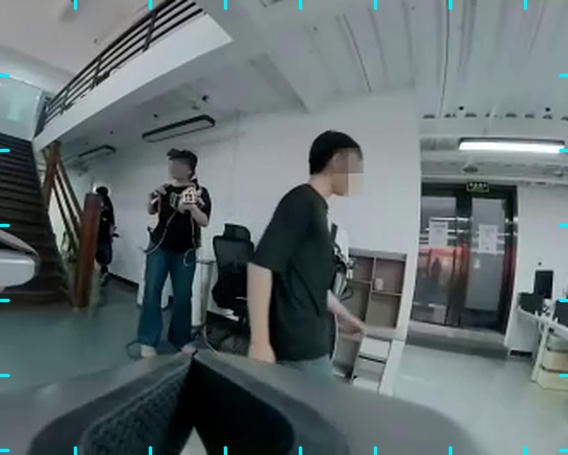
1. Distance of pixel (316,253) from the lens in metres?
Approximately 0.96 m.
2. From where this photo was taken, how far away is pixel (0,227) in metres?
Approximately 1.82 m.
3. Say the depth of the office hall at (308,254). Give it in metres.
Approximately 0.95 m.
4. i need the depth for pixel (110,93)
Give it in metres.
Approximately 2.24 m.
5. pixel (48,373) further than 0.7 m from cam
Yes.
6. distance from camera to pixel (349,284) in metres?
Approximately 2.31 m.
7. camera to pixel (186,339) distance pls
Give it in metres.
Approximately 1.90 m.
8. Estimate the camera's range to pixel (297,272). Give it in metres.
Approximately 0.93 m.
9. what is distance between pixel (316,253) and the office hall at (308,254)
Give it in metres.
Approximately 0.04 m.
